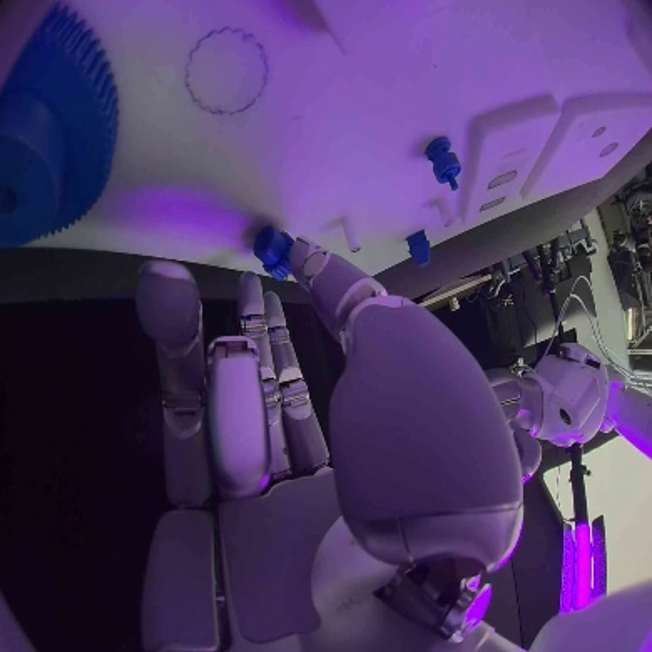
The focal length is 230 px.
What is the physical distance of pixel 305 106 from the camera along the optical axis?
6.6 centimetres

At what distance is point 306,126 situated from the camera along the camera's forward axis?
0.07m

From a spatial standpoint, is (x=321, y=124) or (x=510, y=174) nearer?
(x=321, y=124)

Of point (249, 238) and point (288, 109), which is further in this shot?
point (249, 238)

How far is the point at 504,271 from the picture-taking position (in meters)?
1.01

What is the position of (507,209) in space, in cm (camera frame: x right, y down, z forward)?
(20.1, -10.8, 19.1)

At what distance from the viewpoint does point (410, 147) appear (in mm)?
98

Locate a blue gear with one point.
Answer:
(39, 127)

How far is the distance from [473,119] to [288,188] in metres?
0.10

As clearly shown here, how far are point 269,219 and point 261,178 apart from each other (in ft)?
0.10

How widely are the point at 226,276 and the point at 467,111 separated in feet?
0.57

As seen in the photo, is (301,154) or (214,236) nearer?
(301,154)

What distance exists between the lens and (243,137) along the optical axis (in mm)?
69

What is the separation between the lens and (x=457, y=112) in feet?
0.26

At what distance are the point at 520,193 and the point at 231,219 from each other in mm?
246

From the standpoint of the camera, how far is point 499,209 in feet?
0.60

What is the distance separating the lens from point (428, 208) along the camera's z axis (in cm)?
16.3

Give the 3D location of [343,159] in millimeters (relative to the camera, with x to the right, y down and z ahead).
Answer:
(8, -63, 97)
